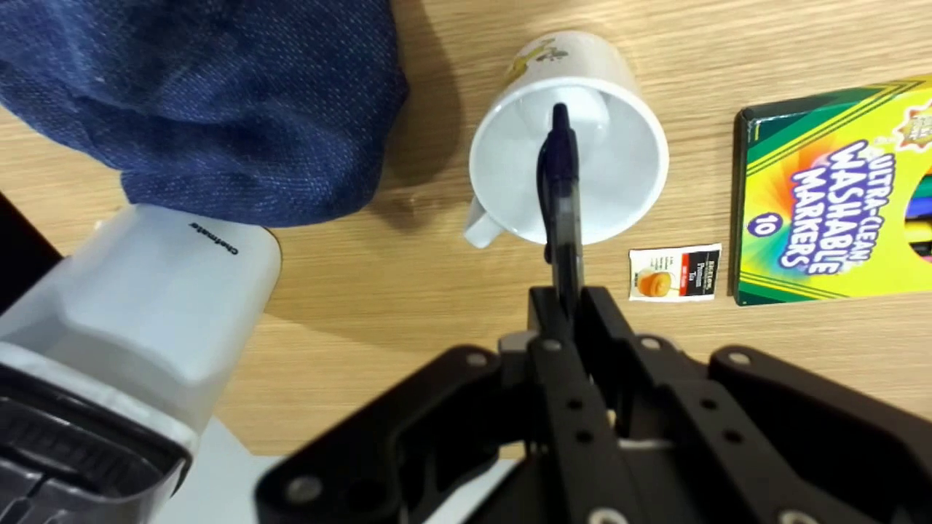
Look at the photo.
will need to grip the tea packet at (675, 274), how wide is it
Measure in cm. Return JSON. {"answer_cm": 6.3}
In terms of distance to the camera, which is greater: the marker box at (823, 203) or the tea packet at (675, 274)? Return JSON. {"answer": "tea packet"}
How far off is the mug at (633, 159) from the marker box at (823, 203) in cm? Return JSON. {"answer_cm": 16.4}
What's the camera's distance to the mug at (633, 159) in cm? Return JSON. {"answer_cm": 26.4}
